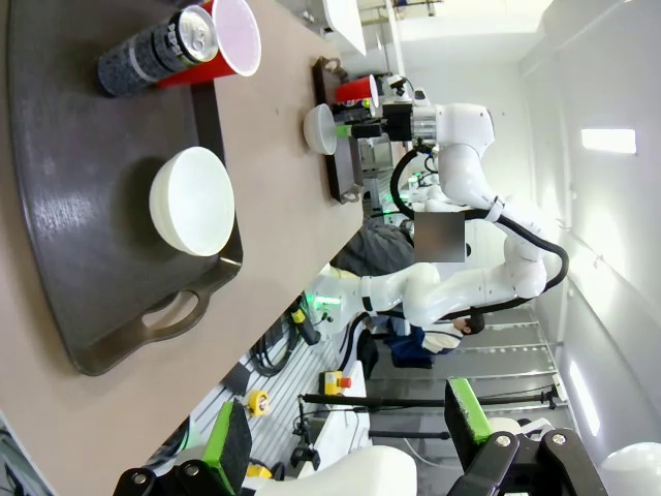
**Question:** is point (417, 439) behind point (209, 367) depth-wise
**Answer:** yes

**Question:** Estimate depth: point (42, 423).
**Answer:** 21 cm

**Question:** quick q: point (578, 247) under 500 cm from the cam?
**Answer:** yes

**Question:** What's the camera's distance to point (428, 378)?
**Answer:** 377 cm

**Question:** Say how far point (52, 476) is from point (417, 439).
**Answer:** 336 cm

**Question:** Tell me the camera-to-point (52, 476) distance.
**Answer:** 20 cm

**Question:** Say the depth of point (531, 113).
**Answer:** 416 cm

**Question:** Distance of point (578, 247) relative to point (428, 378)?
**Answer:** 213 cm

